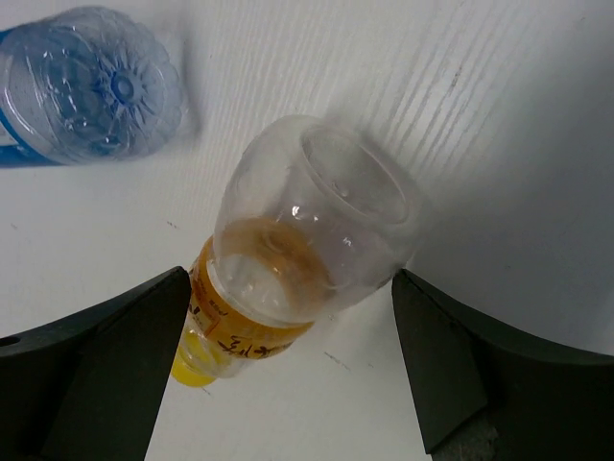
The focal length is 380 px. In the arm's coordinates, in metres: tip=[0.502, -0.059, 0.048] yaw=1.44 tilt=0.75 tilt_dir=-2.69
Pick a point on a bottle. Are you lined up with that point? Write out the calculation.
Bottle: at (90, 86)
Going straight down, the gripper lands at: (291, 278)
Error right in the image: about -0.084 m
Error up in the image: about 0.073 m
Image right, in the arm's axes = (cos(yaw), sin(yaw)) = (cos(1.44), sin(1.44)) = (0.130, 0.991)
Image up, in the arm's axes = (-sin(yaw), cos(yaw)) = (-0.991, 0.130)
Move = error right * image right + error up * image up = -0.084 * (0.130, 0.991) + 0.073 * (-0.991, 0.130) = (-0.083, -0.074) m
Target = tip + move = (0.502, -0.059) + (-0.083, -0.074) = (0.419, -0.133) m
Distance to move = sqrt((-0.083)^2 + (-0.074)^2) = 0.111 m
Lined up (within 0.02 m)? 0.111 >= 0.02, so no
